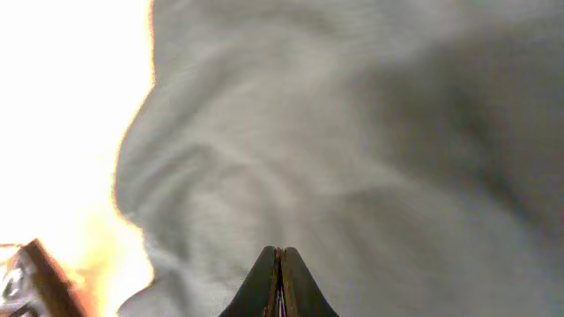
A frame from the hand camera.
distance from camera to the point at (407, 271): 5.4 in
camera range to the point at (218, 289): 8.2 in
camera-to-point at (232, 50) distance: 6.9 in
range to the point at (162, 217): 9.1 in
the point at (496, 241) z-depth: 4.7 in
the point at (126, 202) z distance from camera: 10.0 in
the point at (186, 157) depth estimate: 8.2 in
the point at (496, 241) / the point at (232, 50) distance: 6.6 in
